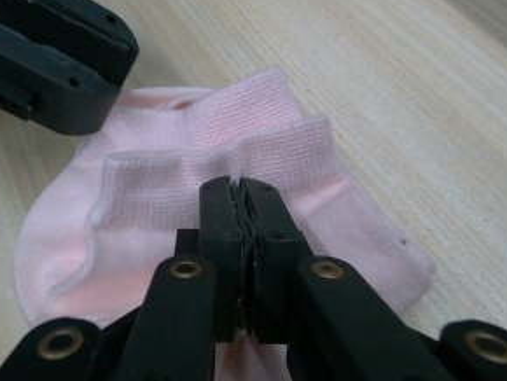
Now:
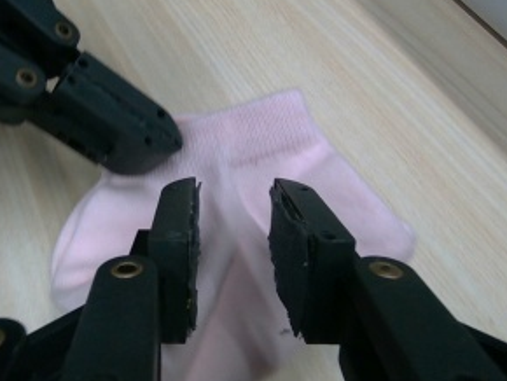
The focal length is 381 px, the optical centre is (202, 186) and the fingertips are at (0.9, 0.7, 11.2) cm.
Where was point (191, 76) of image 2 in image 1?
[176, 45]
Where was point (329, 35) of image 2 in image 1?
out of view
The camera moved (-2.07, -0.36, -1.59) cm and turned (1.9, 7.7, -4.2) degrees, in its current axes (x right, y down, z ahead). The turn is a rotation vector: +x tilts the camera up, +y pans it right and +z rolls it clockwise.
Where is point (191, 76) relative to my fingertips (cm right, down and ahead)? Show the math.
Same point in image 1: (176, 45)
Lens distortion: small
Corrected for the turn = (176, 45) rotated by (-1.9, -7.7, 4.2) degrees = (135, 54)
Shift in x = 135 - 191 = -56 px
Pixels from centre = 135 - 202 = -67 px
Depth = (focal length × move right - pixels from centre × move ahead) / shift = (381 × (-2.07) - (-67) × (-1.59)) / (-56) = (-788.67 - 106.53) / (-56) = -895.2 / (-56) = 16.0 cm
Right of the camera = (x - centre x) × depth / focal length = (191 - 202) × 16.0 / 381 = -0.5 cm
Down from the camera = (y - centre y) × depth / focal length = (76 - 186) × 16.0 / 381 = -4.6 cm
From the fingertips = (right, down, depth) - fingertips = (-0.5, -4.6, 16.0) - (0.9, 0.7, 11.2) = (-1.4, -5.3, 4.8) cm
Between the fingers? no
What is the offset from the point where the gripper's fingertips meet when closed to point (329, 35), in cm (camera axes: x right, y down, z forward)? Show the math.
Same point in image 1: out of view, so can't triangulate
Depth by eye ≈ 17.2 cm
Right of the camera = (x - centre x) × depth / focal length = (329 - 202) × 17.2 / 381 = 5.7 cm
Down from the camera = (y - centre y) × depth / focal length = (35 - 186) × 17.2 / 381 = -6.8 cm
From the fingertips = (right, down, depth) - fingertips = (5.7, -6.8, 17.2) - (0.9, 0.7, 11.2) = (4.8, -7.5, 6.0) cm
Between the fingers? no
